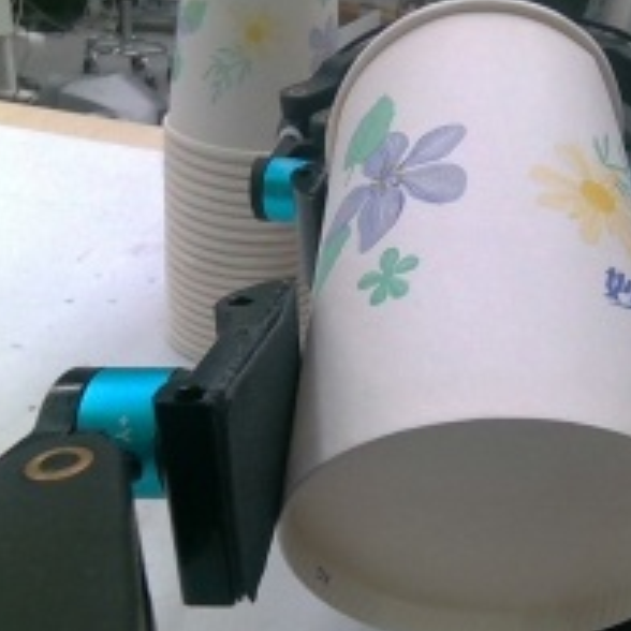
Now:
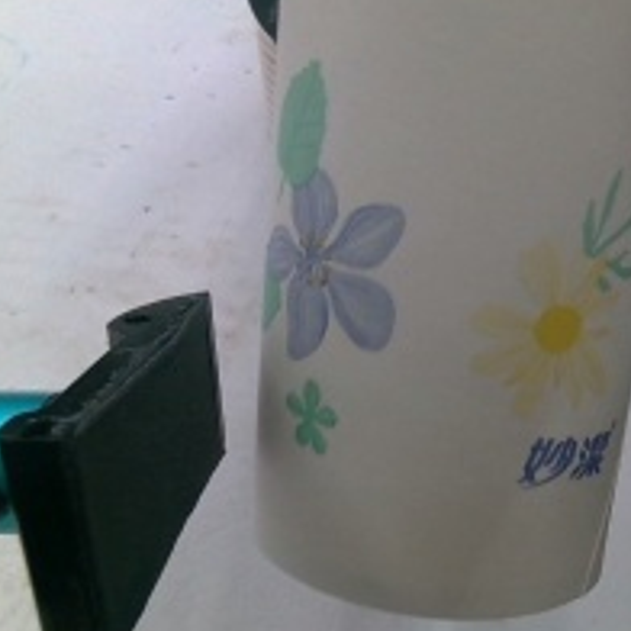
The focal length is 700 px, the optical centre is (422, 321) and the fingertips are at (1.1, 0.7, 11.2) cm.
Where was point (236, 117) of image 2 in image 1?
[136, 322]
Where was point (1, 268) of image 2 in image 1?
out of view
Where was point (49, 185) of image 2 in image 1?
out of view
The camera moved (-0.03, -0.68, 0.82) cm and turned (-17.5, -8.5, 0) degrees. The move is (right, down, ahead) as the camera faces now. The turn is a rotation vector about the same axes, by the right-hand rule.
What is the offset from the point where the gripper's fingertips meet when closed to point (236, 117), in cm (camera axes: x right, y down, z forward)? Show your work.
Same point in image 1: (136, 322)
Lens distortion: small, but the shift is too small to rely on once the turn is undone
Depth ≈ 32.4 cm
Right of the camera = (x − centre x) × depth ÷ focal length = (236 − 422) × 32.4 ÷ 700 = -8.6 cm
Down from the camera = (y − centre y) × depth ÷ focal length = (117 − 321) × 32.4 ÷ 700 = -9.4 cm
From the fingertips = (right, down, depth) − fingertips = (-8.6, -9.4, 32.4) − (1.1, 0.7, 11.2) = (-9.7, -10.1, 21.2) cm
Is that point where the fingertips would close? no
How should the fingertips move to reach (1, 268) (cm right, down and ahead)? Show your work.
Same point in image 1: out of view, so can't triangulate
Depth ≈ 25.0 cm
Right of the camera ≈ -15.2 cm
Down from the camera ≈ -1.9 cm
From the fingertips = (right, down, depth) − fingertips = (-15.2, -1.9, 25.0) − (1.1, 0.7, 11.2) = (-16.3, -2.6, 13.8) cm
Is that point where the fingertips would close? no
